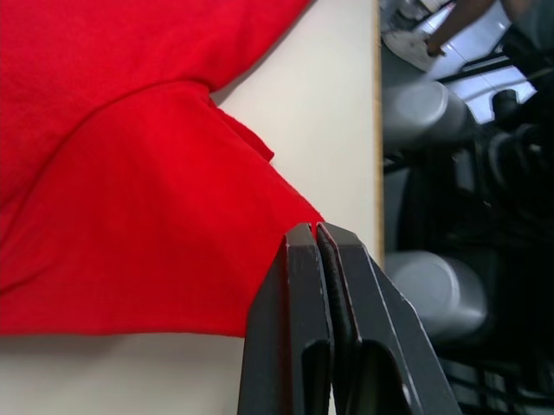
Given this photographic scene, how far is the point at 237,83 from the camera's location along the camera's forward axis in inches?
8.04

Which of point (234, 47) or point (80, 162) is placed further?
point (234, 47)

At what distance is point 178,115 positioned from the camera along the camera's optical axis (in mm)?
151

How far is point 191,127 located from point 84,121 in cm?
4.2

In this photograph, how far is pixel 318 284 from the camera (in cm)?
6.5

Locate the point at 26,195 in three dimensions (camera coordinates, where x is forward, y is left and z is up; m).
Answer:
(0.122, 0.091, 0.004)

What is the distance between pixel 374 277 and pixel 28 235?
11.7 cm

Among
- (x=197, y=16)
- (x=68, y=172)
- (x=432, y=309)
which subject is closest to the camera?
(x=68, y=172)

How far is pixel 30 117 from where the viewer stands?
5.04 inches

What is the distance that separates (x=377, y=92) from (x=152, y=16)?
162 millimetres

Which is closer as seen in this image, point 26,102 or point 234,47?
point 26,102

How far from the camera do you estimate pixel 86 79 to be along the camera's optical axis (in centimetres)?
14.0

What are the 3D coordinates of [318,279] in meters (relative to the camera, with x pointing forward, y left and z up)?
(0.066, -0.008, -0.014)

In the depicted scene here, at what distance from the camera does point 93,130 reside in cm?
13.4

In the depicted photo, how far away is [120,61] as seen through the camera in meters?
0.150

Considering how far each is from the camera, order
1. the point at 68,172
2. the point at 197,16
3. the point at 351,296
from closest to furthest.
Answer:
the point at 351,296 → the point at 68,172 → the point at 197,16

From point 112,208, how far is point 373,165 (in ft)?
0.505

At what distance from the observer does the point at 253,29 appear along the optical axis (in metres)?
0.202

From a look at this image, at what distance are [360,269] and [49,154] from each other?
122mm

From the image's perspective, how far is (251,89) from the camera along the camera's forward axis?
0.207 metres

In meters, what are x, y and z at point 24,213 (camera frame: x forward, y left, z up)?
(0.120, 0.090, -0.002)

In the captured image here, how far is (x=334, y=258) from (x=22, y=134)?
0.410 ft

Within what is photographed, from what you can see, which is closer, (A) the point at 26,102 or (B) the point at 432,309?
(A) the point at 26,102
